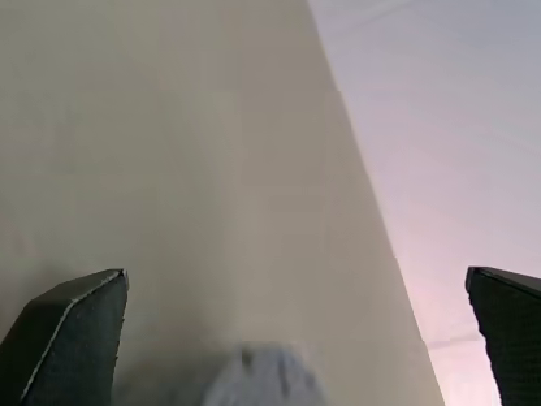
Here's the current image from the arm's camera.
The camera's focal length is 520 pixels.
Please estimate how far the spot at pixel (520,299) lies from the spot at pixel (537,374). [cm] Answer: About 1.2 cm, straight-line.
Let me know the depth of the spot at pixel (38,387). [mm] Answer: The camera is 59 mm from the spot at pixel (38,387).
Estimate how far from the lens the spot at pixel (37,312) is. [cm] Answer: Depth: 7.0 cm.
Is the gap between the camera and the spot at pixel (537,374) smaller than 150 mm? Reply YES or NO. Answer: YES.
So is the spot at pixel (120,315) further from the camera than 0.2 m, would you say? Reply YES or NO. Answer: NO.
